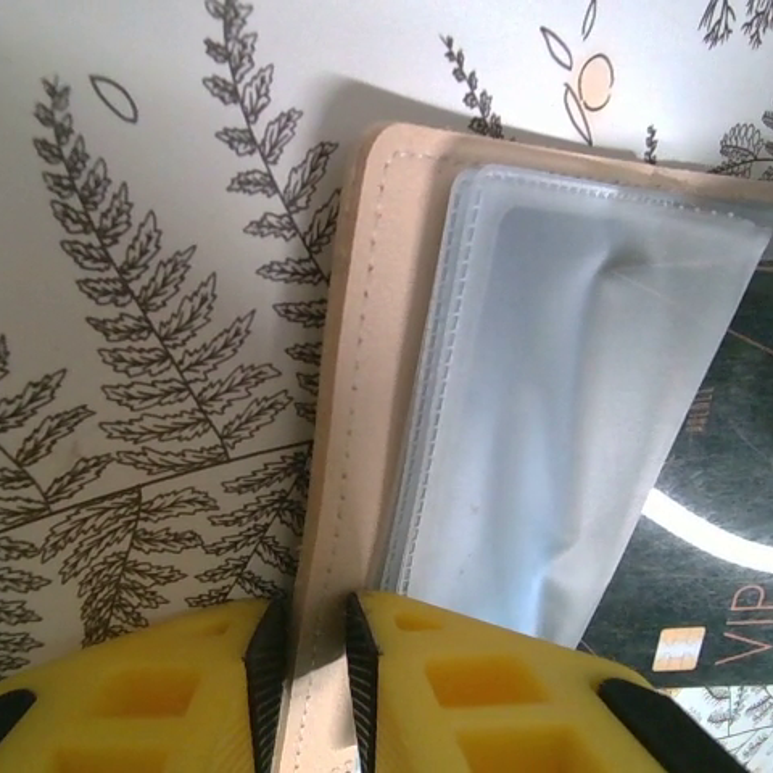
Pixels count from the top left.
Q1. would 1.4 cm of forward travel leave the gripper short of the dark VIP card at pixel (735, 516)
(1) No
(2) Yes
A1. 2

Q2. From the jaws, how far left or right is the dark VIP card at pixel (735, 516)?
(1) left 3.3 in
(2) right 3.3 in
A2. 2

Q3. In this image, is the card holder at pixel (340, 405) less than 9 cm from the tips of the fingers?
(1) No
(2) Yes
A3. 2

